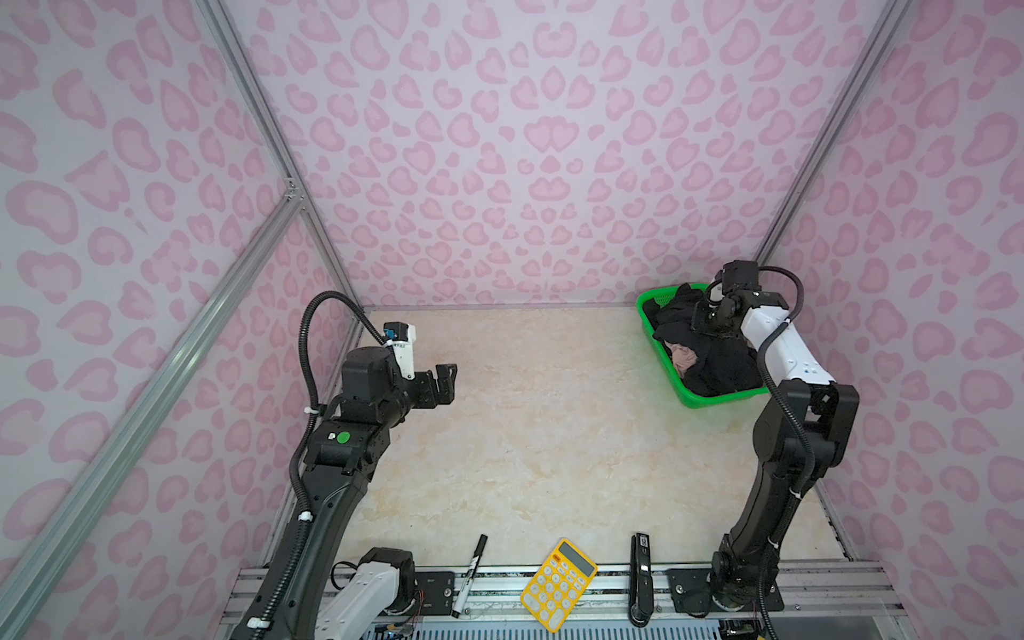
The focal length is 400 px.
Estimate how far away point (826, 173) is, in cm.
90.4
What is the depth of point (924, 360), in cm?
69.6
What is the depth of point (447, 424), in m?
0.983
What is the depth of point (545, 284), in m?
1.209
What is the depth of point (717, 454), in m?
0.932
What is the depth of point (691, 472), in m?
0.901
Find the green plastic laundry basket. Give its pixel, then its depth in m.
(661, 296), 1.143 m
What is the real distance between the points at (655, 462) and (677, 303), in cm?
43.6
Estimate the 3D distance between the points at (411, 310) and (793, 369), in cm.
100.5
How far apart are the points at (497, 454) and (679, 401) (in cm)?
47.8
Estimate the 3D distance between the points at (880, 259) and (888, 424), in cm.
31.9
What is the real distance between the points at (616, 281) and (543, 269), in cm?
22.8
